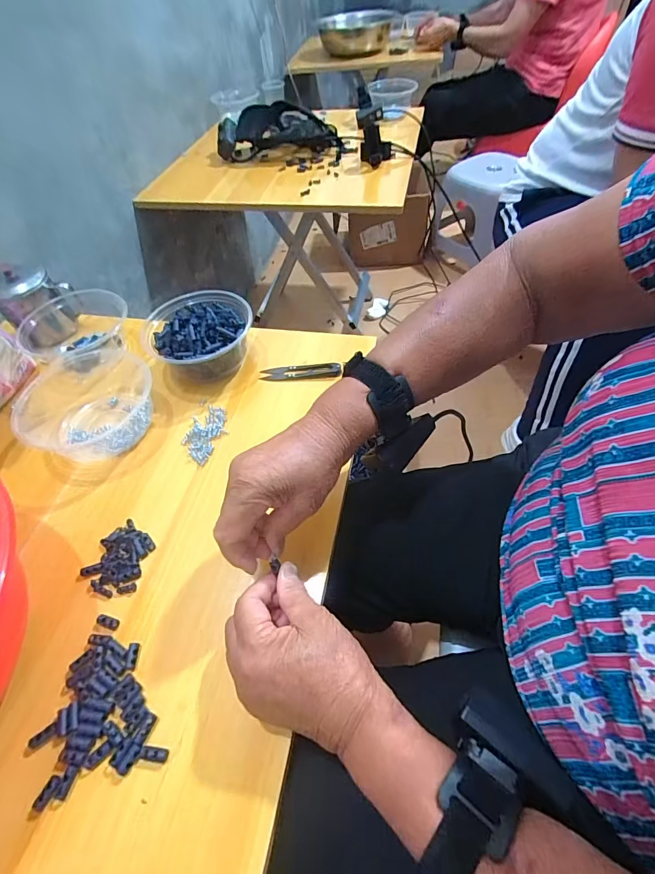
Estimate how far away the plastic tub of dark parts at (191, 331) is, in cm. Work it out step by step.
Edge pixels: (144, 330), (250, 330)
True size ≈ 13.5 cm
Size in pixels = 250 - 144 = 106 px
Focal length ≈ 390 px
Distance = focal length * true size / size in pixels = 390 * 13.5 / 106 = 49.7 cm
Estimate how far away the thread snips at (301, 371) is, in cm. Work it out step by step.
Edge pixels: (260, 374), (342, 369)
True size ≈ 10.4 cm
Size in pixels = sqrt((342 - 260)^2 + (374 - 369)^2) = 82 px
Distance = focal length * true size / size in pixels = 390 * 10.4 / 82 = 49.5 cm
